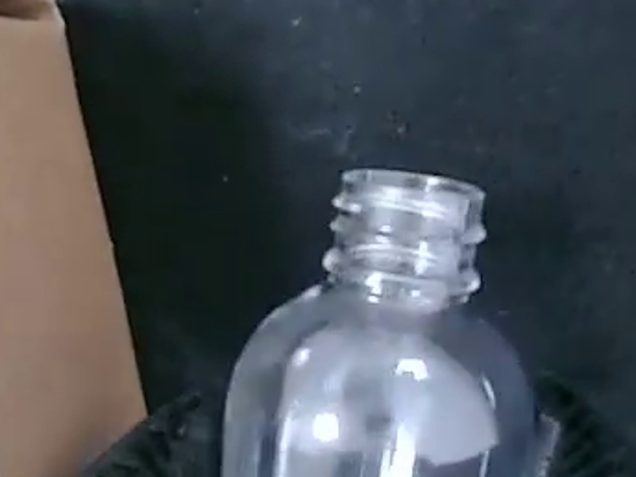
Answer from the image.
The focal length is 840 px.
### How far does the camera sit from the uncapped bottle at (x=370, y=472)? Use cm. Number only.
10.7

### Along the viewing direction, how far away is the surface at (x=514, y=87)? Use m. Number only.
0.117

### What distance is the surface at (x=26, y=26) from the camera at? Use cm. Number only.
11.2

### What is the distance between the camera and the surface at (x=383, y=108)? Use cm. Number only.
12.1

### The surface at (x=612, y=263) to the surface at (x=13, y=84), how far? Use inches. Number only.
3.3

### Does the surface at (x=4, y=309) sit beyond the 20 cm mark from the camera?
nope

